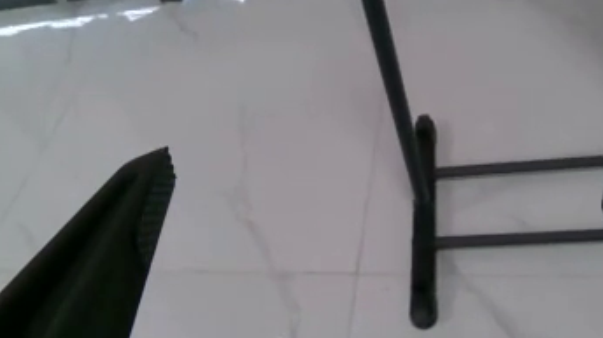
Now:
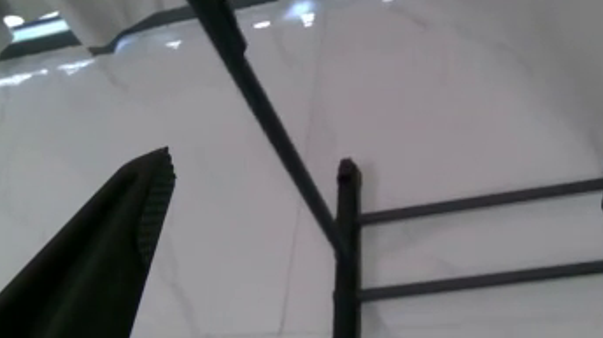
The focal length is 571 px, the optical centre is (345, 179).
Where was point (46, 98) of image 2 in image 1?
[111, 43]
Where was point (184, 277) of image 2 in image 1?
[259, 217]
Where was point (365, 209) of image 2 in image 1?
[440, 164]
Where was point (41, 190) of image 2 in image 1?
[111, 126]
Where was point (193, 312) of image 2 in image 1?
[269, 249]
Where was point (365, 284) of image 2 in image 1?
[440, 233]
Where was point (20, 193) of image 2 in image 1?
[90, 128]
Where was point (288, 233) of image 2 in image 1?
[363, 182]
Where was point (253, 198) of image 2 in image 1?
[327, 148]
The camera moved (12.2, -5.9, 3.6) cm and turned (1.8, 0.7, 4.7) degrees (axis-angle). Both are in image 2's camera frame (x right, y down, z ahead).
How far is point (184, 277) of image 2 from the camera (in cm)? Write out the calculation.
Same point in image 1: (259, 217)
Lens distortion: small
Without the rotation = (259, 217) rotated by (-1.8, -0.7, -4.7) degrees = (256, 242)
Shift in x = 256 - 184 = 72 px
Pixels from centre = 256 - 345 = -89 px
Depth = (focal length × move right - pixels from centre × move ahead) / shift = (571 × 12.2 - (-89) × 3.6) / 72 = (6966.2 - (-320.4)) / 72 = 7286.6 / 72 = 101.2 cm
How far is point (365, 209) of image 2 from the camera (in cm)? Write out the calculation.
Same point in image 1: (440, 164)
Lens distortion: small
Without the rotation = (440, 164) rotated by (-1.8, -0.7, -4.7) degrees = (432, 175)
Shift in x = 432 - 365 = 67 px
Pixels from centre = 432 - 345 = 87 px
Depth = (focal length × move right - pixels from centre × move ahead) / shift = (571 × 12.2 - 87 × 3.6) / 67 = (6966.2 - 313.2) / 67 = 6653 / 67 = 99.3 cm
